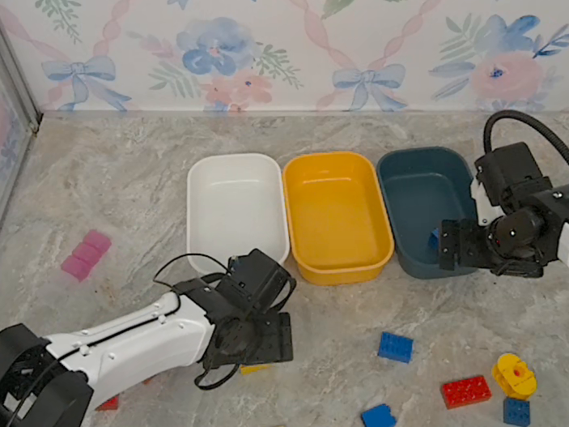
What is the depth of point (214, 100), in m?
1.242
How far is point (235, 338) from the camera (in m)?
0.664
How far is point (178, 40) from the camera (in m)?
1.132
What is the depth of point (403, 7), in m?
1.080
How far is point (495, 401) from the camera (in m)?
0.875
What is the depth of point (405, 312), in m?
0.967
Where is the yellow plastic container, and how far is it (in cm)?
(341, 235), 103.8 cm
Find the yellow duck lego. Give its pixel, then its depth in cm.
(511, 373), 87.2 cm
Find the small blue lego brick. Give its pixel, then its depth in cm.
(517, 412), 84.6 cm
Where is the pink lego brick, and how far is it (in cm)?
(95, 245), 102.1 cm
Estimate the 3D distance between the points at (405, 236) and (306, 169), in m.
0.220
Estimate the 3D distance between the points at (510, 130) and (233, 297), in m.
0.756
